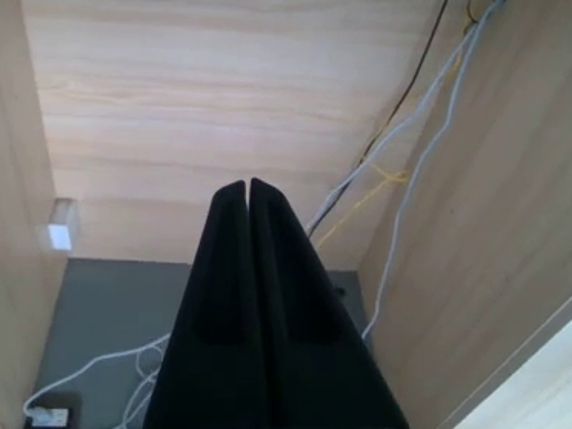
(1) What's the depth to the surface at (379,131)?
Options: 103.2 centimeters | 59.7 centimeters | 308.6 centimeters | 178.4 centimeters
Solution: 103.2 centimeters
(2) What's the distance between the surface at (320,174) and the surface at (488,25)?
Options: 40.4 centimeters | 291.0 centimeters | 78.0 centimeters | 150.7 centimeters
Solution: 40.4 centimeters
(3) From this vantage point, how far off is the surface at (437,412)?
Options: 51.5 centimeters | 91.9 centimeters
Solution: 91.9 centimeters
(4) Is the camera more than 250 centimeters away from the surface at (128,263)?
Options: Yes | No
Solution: No
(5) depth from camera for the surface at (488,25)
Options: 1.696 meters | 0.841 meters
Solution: 0.841 meters
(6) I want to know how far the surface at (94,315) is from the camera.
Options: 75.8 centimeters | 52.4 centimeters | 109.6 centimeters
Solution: 109.6 centimeters
